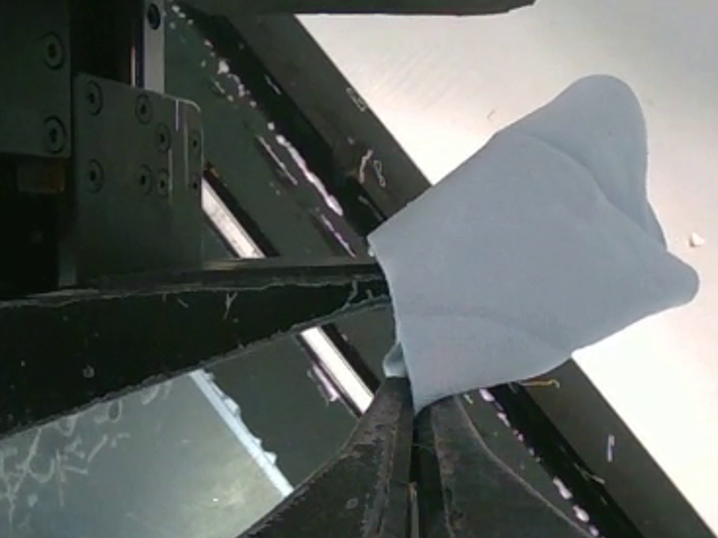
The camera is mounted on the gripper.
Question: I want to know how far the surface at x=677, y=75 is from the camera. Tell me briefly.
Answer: Roughly 0.308 meters from the viewpoint.

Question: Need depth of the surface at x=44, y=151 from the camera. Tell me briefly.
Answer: Looks like 0.152 meters.

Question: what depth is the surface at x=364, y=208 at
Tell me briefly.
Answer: Looks like 0.383 meters.

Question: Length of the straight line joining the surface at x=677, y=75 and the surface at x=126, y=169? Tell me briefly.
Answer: About 0.219 meters apart.

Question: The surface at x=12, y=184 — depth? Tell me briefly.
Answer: Depth: 0.157 meters.

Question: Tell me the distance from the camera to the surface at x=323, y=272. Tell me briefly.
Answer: Somewhere near 0.160 meters.

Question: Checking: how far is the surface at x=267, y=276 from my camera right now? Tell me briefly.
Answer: Maybe 0.157 meters.

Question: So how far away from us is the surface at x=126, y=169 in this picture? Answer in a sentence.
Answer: That's 0.176 meters.

